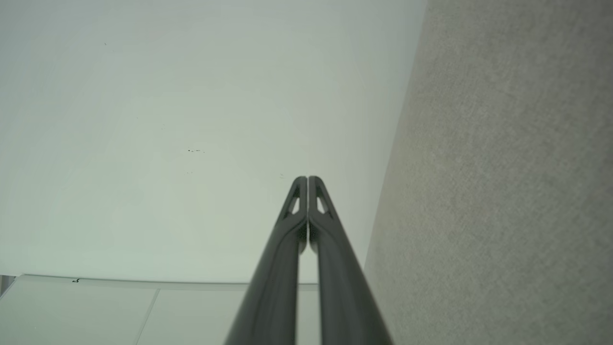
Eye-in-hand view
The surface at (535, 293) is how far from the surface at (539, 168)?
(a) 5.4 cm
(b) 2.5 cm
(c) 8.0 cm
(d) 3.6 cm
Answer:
c
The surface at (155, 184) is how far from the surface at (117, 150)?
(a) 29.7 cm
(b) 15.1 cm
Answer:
b
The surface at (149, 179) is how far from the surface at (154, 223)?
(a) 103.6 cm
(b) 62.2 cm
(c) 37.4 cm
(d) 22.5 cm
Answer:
d
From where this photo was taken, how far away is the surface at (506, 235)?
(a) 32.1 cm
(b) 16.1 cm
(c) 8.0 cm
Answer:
b
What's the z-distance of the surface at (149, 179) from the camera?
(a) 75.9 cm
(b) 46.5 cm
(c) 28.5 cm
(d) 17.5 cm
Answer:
a
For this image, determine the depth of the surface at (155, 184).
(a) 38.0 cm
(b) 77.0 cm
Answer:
b
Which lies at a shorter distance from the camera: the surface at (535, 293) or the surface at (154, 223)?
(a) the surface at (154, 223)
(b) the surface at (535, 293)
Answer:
b
